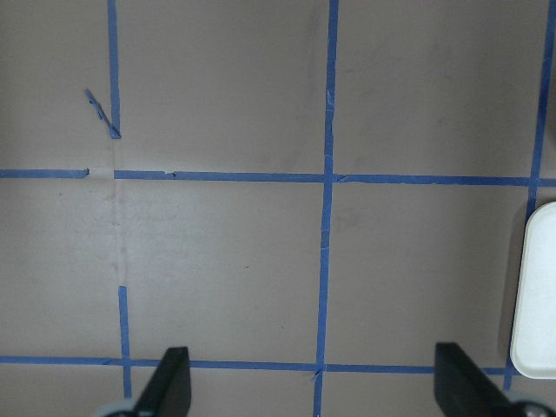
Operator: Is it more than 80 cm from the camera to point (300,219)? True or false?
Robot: false
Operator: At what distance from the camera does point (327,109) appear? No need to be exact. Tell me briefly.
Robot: Somewhere near 46 cm.
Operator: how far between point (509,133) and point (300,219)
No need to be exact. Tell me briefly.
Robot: Somewhere around 26 cm.
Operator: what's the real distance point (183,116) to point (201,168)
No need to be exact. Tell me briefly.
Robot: About 6 cm, straight-line.
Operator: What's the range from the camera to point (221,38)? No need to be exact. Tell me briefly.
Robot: 45 cm, roughly.
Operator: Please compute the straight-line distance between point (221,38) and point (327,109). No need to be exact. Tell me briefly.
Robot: Best guess: 14 cm.
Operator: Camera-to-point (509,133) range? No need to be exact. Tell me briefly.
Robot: Point (509,133) sits about 46 cm away.
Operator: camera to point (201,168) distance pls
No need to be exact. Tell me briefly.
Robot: That's 47 cm.
